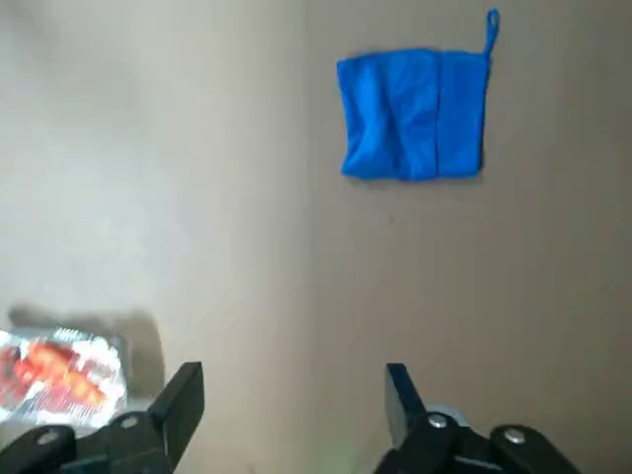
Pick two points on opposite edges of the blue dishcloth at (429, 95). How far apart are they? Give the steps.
Physical size ≈ 16.4 cm
Edges: (342, 99), (485, 93)
Size in the image = √((485 − 342)² + (99 − 93)²) = 143 px
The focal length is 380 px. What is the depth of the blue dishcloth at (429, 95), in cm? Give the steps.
Depth = focal length × physical size ÷ size in the image = 380 × 16.4 ÷ 143 = 43.6 cm
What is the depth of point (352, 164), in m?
0.467
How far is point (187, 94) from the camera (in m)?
0.465
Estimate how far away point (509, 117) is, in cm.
45.0
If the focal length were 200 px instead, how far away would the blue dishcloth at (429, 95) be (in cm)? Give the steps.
Depth = focal length × physical size ÷ size in the image = 200 × 16.4 ÷ 143 = 22.9 cm
